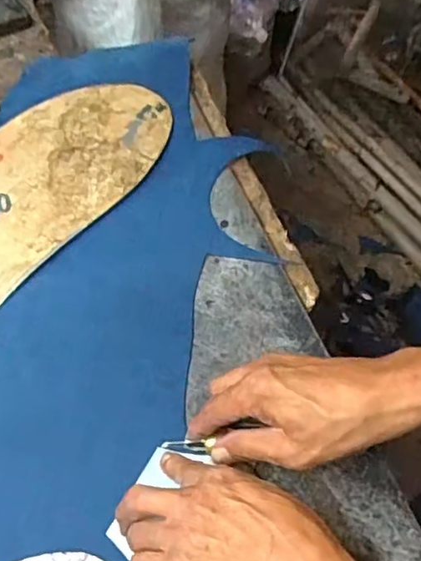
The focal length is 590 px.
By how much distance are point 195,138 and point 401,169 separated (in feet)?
4.30

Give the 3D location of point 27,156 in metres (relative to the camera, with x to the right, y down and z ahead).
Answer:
(-0.169, -0.112, 0.552)

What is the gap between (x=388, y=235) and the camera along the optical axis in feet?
5.67

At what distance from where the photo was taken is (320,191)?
177.8 cm

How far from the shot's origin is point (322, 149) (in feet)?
6.08

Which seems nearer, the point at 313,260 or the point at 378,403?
the point at 378,403

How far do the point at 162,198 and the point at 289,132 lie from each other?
1423 mm

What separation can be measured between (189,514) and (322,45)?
1.78 metres

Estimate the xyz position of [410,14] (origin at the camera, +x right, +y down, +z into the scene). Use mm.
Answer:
(529, -698, 1788)

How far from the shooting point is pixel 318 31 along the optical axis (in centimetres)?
188.2

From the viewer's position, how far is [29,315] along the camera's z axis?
471mm

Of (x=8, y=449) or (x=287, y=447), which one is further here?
(x=8, y=449)

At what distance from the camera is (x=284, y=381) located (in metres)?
0.35

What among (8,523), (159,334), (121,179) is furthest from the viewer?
(121,179)

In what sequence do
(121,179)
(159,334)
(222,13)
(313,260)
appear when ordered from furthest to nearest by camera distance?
(313,260) → (222,13) → (121,179) → (159,334)

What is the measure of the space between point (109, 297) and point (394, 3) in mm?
1616

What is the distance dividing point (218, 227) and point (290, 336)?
0.12m

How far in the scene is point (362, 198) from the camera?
5.758 feet

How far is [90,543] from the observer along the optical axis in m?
0.38

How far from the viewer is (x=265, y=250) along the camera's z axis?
51.2 cm

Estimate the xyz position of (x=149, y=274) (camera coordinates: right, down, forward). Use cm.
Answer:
(-5.2, -0.4, 50.0)

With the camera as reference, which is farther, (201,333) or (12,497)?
(201,333)

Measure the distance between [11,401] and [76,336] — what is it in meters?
0.07
